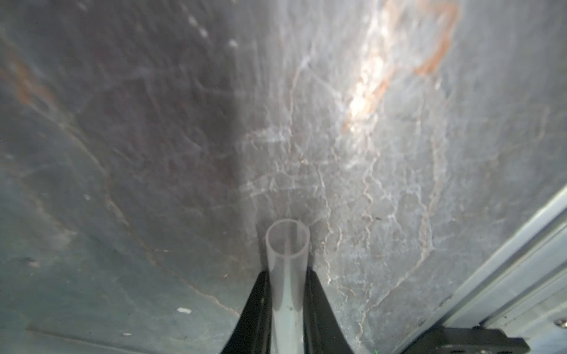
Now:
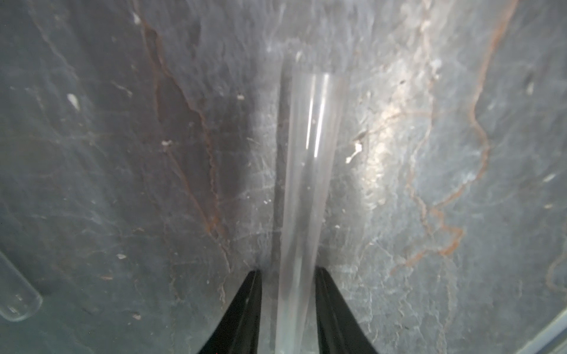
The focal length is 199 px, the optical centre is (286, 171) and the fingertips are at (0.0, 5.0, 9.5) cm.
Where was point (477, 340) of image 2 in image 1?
[471, 219]
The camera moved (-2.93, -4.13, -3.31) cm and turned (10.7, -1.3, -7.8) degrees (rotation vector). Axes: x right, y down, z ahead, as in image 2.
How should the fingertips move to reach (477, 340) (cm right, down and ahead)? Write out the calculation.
Match in image 1: (471, 219)
Lens distortion: small, but non-square pixels can throw off triangulation
Depth by eye ~ 10.4 cm
Right of the camera ~ 10.0 cm
Down from the camera ~ 8.3 cm
Offset = (right, down, depth) - fingertips = (10.0, 8.3, 10.4) - (0.0, 5.0, 9.5) = (10.0, 3.3, 0.9) cm
Between the fingers? no
